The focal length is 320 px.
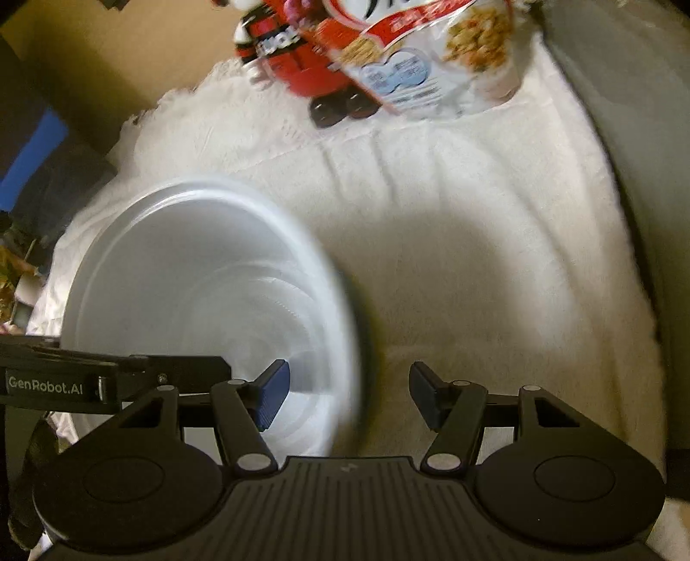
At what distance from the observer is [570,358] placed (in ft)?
0.44

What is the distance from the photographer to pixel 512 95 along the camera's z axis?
0.23 meters

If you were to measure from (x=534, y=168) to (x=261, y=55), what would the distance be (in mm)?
274

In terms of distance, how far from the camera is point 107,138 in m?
0.47

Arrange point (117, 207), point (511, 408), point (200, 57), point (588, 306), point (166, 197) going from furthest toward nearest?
point (117, 207) > point (200, 57) > point (588, 306) > point (166, 197) > point (511, 408)

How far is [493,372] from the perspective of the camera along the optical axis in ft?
0.52

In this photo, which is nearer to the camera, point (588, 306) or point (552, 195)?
point (588, 306)

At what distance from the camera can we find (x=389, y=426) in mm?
172

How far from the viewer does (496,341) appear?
0.16 m

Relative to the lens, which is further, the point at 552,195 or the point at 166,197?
the point at 552,195

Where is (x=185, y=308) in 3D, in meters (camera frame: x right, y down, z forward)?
(-0.082, 0.010, 0.148)

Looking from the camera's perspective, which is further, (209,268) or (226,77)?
(226,77)

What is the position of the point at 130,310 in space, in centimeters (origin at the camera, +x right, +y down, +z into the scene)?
(-11.8, 1.2, 14.7)

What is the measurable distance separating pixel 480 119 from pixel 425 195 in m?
0.09

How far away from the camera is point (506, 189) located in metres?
0.20

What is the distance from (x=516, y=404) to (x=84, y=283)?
0.20 metres

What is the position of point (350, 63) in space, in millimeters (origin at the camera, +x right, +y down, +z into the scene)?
(2, -190, 225)

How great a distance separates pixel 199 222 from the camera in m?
0.12

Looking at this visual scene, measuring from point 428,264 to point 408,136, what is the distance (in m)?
0.13

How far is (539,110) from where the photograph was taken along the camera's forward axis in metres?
0.21

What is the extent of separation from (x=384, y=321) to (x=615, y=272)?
13.9 centimetres

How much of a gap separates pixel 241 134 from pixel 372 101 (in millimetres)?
186

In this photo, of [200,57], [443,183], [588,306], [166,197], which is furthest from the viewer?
[200,57]
